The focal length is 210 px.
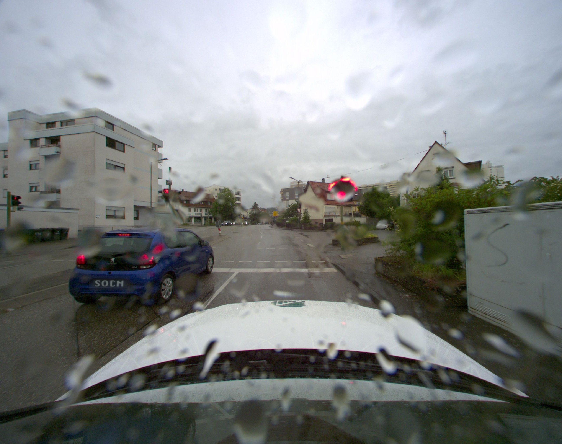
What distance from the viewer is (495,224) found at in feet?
8.70

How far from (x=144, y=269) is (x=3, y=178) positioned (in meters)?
46.6

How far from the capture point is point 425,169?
26.7 meters

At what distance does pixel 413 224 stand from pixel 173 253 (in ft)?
16.0

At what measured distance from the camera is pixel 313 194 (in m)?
40.0

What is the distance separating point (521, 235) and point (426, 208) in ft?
4.73

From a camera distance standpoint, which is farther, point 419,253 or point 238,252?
point 238,252

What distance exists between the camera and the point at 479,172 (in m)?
27.4

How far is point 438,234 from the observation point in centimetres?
384

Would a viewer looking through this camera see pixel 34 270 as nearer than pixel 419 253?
No

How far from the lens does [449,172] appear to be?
82.7 feet

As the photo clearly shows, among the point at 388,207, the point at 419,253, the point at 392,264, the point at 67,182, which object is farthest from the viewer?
the point at 67,182

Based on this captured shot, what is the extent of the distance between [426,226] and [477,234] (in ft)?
3.52

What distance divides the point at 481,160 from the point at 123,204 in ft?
145

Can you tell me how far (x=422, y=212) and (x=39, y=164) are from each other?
4034 cm

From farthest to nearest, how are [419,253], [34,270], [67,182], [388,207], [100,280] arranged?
[67,182] → [34,270] → [388,207] → [419,253] → [100,280]

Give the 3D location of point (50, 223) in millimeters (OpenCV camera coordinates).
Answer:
(-17232, 203, 15479)

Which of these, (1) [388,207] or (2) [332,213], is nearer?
(1) [388,207]

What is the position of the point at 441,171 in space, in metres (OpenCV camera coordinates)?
(17.83, -5.58, 23.93)

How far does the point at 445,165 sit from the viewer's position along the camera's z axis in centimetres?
2538

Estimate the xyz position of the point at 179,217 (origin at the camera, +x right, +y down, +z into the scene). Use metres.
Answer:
(-37.30, -1.29, 74.59)

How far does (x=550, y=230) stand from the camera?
2109 mm

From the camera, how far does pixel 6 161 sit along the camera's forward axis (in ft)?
98.6
